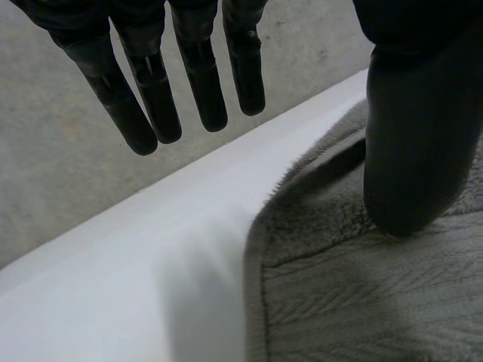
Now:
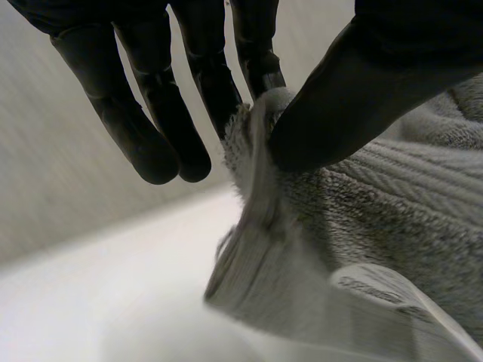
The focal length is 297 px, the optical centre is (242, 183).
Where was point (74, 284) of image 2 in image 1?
[191, 195]
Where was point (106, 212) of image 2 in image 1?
[196, 141]
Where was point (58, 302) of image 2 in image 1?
[184, 208]
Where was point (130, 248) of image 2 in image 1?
[233, 161]
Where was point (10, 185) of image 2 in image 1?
[107, 123]
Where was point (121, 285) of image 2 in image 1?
[240, 183]
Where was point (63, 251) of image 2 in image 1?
[166, 181]
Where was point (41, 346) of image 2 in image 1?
[187, 235]
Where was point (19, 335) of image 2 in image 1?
[162, 233]
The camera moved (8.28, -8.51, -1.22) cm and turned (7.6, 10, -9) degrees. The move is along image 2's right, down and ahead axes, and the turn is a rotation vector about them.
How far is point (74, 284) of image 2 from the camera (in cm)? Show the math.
Same point in image 1: (191, 195)
Lens distortion: small
Without the rotation = (191, 195) rotated by (-7.6, -10, 9) degrees = (130, 223)
Disparity in y = 223 - 284 = -61 px
Pixels from centre = 223 - 183 = 40 px
Depth = (focal length * move down - pixels from centre * move ahead) / disparity = (297 * (-8.51) - 40 * (-1.22)) / (-61) = (-2527.47 - (-48.8)) / (-61) = -2478.67 / (-61) = 40.6 cm
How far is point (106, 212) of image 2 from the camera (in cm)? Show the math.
Same point in image 1: (196, 141)
Lens distortion: small
Without the rotation = (196, 141) rotated by (-7.6, -10, 9) degrees = (146, 169)
Disparity in y = 169 - 212 = -43 px
Pixels from centre = 169 - 183 = -14 px
Depth = (focal length * move down - pixels from centre * move ahead) / disparity = (297 * (-8.51) - (-14) * (-1.22)) / (-43) = (-2527.47 - 17.08) / (-43) = -2544.55 / (-43) = 59.2 cm
